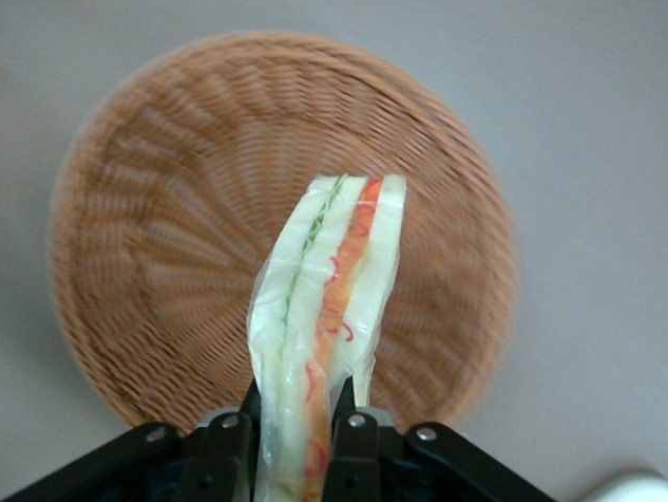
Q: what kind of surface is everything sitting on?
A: A plain, smooth grey surface.
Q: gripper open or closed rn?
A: Closed on an item
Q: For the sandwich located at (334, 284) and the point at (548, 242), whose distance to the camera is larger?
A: the point at (548, 242)
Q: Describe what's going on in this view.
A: A black two-finger gripper is holding a plastic-wrapped sandwich with white bread and green and orange-red filling layers. Below it is a round, empty-looking brown wicker basket on a plain grey surface. Part of a white object shows at the bottom right corner.
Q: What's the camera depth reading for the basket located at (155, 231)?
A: 0.300 metres
